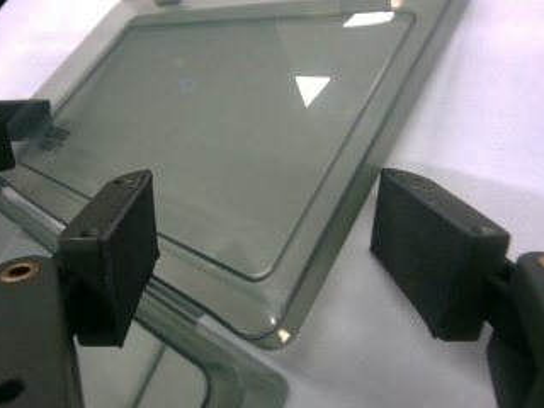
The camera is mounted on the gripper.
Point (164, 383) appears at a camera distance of 119 millimetres.
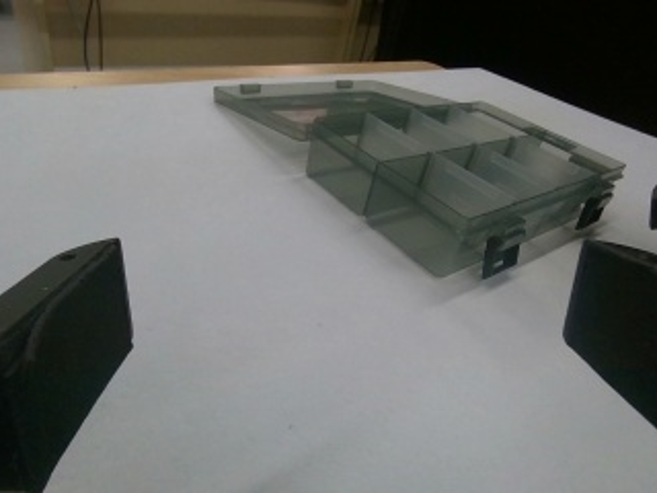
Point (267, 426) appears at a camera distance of 158 millimetres.
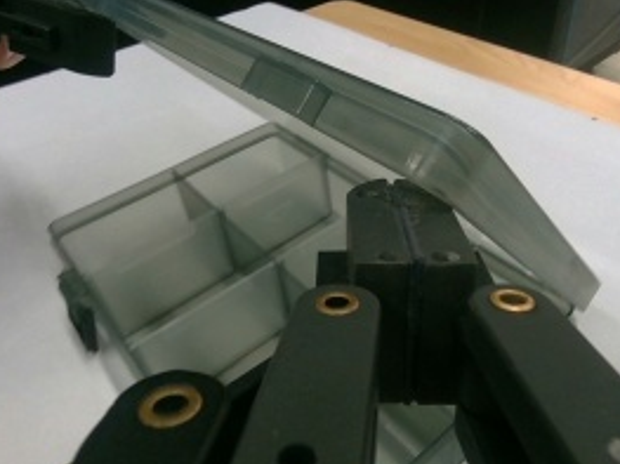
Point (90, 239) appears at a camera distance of 258 millimetres.
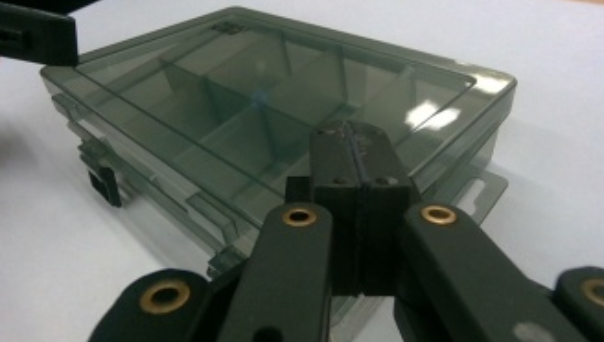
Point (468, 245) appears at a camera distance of 65 millimetres.
